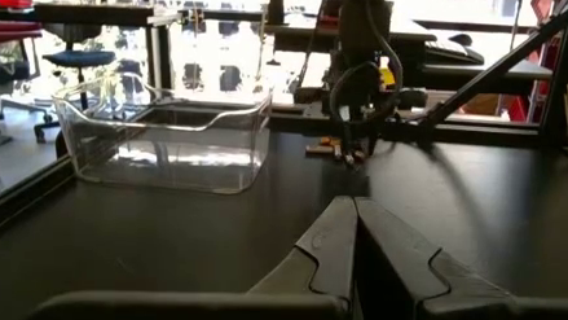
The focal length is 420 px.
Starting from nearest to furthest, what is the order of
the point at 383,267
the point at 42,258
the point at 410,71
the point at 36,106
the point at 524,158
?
the point at 383,267
the point at 42,258
the point at 524,158
the point at 410,71
the point at 36,106

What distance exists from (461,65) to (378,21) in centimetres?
74.6

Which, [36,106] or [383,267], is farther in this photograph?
[36,106]

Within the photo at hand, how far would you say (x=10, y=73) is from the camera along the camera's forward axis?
2983mm

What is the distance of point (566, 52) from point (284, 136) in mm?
489

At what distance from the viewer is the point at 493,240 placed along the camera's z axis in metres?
0.444

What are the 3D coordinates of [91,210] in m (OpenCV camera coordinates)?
(-0.218, 0.057, 0.488)

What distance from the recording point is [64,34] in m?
2.919

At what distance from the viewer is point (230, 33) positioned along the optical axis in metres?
2.728

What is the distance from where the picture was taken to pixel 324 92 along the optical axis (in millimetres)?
571

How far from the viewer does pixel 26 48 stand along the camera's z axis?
3073 mm

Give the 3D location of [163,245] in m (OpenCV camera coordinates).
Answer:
(-0.118, 0.084, 0.422)

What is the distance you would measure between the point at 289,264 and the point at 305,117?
2.299 feet

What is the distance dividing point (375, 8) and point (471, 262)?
0.965 ft

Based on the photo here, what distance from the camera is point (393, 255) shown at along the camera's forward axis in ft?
0.237

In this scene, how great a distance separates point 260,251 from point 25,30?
2.772m

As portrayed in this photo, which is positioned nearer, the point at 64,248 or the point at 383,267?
the point at 383,267

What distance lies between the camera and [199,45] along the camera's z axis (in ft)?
9.139

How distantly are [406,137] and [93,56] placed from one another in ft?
8.862

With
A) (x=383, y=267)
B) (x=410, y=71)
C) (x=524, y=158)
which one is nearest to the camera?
(x=383, y=267)

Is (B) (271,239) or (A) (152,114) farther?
(A) (152,114)

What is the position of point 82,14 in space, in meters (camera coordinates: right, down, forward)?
(-0.974, -0.702, 2.042)

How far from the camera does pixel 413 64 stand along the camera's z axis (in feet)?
3.481
